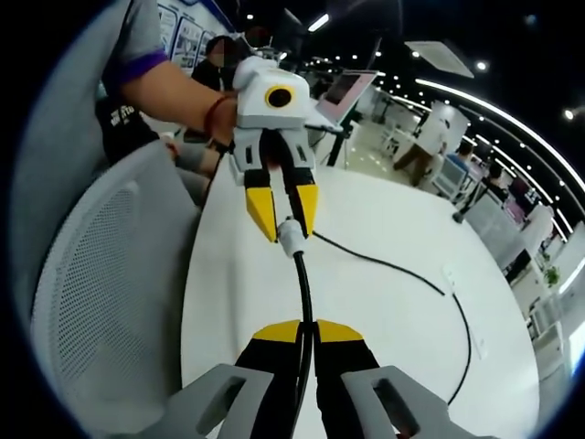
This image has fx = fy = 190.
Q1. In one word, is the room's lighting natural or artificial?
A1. Artificial

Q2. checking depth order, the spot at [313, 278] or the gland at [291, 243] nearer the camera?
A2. The gland at [291, 243] is in front.

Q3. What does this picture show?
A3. Two grippers with yellow-tipped black fingers hold a black cable above a white table in a busy indoor workspace.

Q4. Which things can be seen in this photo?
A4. A white table, black cable, grippers with yellow tips, a grey mesh chair, people, and ceiling lights are in view.

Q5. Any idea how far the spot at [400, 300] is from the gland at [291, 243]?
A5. My estimate is 297 mm.

